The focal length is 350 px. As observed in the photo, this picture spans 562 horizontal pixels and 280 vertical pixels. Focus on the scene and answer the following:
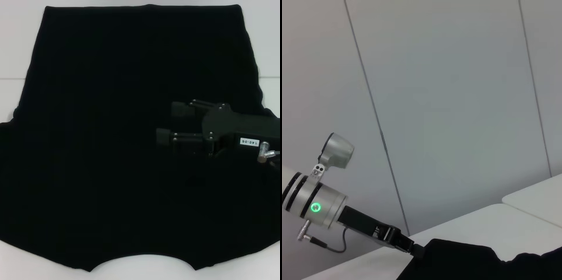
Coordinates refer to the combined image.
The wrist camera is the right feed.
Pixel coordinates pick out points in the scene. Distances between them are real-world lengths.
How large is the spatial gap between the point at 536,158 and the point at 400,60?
423 millimetres

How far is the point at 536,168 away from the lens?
0.90 metres

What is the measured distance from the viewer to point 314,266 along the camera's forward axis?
0.78 metres

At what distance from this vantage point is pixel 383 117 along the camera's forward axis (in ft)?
2.57

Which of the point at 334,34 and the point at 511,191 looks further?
the point at 511,191

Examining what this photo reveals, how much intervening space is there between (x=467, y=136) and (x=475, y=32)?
9.52 inches

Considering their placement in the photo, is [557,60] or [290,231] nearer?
[290,231]

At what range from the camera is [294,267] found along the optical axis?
2.516ft

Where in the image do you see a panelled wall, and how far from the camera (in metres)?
[467,117], 0.834 metres

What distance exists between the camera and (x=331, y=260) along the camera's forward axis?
782 mm

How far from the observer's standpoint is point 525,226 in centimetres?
66.2

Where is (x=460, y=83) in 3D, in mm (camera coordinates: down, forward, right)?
(-131, 819, 89)

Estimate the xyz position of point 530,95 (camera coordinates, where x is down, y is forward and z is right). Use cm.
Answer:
(-11.1, 87.1, 26.8)

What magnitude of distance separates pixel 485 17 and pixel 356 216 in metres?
0.56

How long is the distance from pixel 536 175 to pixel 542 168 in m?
0.03

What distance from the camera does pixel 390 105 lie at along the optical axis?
785 mm

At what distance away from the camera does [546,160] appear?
35.74 inches
